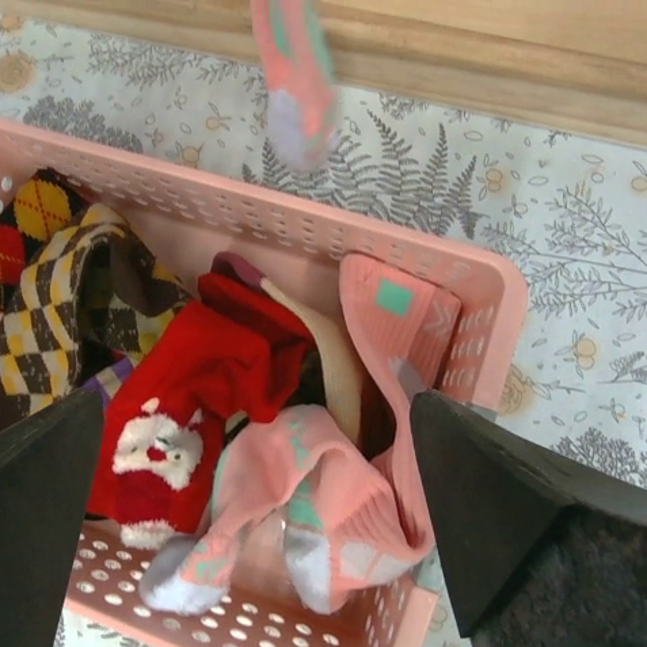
Would the basket at pixel (200, 213) be on the left or right hand side of a person facing the camera head-on?
a) left b) right
Answer:
b
Which side border of the image, right or left, has less space between it and the basket at pixel (200, 213)?
a) left b) right
Answer:
a
